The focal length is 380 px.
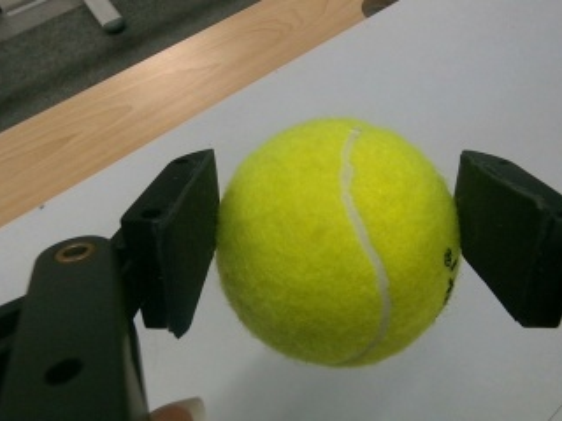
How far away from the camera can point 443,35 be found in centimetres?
32.4

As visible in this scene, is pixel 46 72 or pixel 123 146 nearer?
pixel 123 146

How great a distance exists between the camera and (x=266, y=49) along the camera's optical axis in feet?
1.171

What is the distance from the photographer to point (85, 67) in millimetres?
1256

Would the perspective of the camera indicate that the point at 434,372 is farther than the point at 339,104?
No

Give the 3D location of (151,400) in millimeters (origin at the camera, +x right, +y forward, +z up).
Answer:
(-70, 215, -105)

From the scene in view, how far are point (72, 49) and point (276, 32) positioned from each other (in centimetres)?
119.7

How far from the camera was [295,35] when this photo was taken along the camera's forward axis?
0.363 metres

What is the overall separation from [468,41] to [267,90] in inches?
7.15

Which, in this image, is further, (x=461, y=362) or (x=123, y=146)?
(x=123, y=146)

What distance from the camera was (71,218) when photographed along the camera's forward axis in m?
0.270

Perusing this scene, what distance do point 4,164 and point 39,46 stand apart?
1.245 meters

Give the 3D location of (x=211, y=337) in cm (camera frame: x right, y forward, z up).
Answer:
(-4.0, 22.8, -7.5)

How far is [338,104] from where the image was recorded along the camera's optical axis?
0.297m

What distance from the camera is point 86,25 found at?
1343mm

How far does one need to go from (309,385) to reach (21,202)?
9.95 inches

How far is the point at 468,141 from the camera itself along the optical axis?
0.276 m

